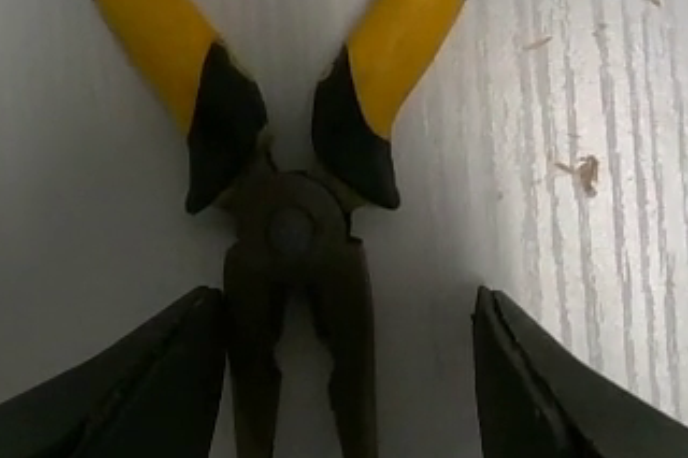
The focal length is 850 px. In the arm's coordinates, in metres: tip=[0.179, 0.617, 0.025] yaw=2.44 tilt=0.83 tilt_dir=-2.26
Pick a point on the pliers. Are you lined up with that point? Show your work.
Pliers: at (293, 246)
Spot straight below the gripper: (347, 310)
Error right in the image ≈ -0.008 m
Error up in the image ≈ 0.013 m
Image right, in the arm's axes = (cos(yaw), sin(yaw)) = (cos(2.44), sin(2.44)) = (-0.764, 0.645)
Image up, in the arm's axes = (-sin(yaw), cos(yaw)) = (-0.645, -0.764)
Move = error right * image right + error up * image up = -0.008 * (-0.764, 0.645) + 0.013 * (-0.645, -0.764) = (-0.002, -0.015) m
Goal = tip + move = (0.179, 0.617) + (-0.002, -0.015) = (0.177, 0.602) m
Length of the move = sqrt((-0.002)^2 + (-0.015)^2) = 0.015 m
Lined up (within 0.02 m)? 0.015 < 0.02, so yes
